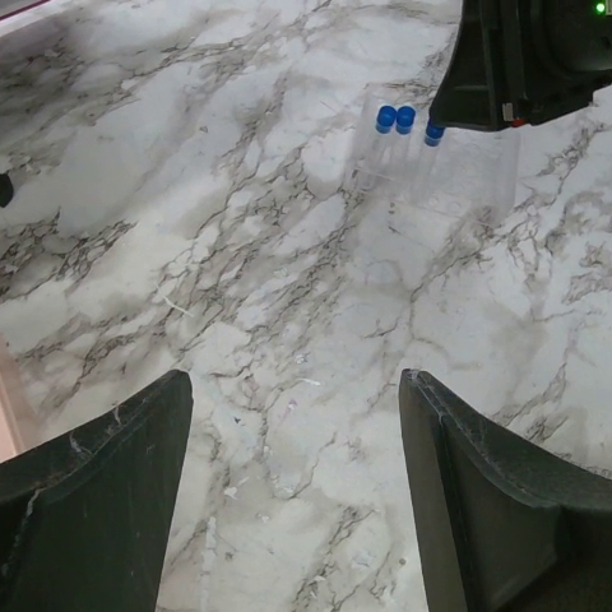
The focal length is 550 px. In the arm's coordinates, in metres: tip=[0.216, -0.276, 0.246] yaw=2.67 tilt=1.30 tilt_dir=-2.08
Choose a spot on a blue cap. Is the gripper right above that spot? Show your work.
Blue cap: at (404, 121)
Going straight down, the gripper lands at: (265, 489)
Offset right in the image ≈ 0.084 m
Offset up in the image ≈ 0.234 m
Image right, in the arm's axes = (cos(yaw), sin(yaw)) = (cos(2.67), sin(2.67)) = (-0.891, 0.454)
Image up, in the arm's axes = (-sin(yaw), cos(yaw)) = (-0.454, -0.891)
Move = offset right × image right + offset up × image up = 0.084 × (-0.891, 0.454) + 0.234 × (-0.454, -0.891) = (-0.181, -0.170) m
Target = tip + move = (0.216, -0.276) + (-0.181, -0.170) = (0.035, -0.446) m
Distance to move = √((-0.181)² + (-0.170)²) = 0.248 m
Lined up (within 0.02 m)? 0.248 ≥ 0.02, so no
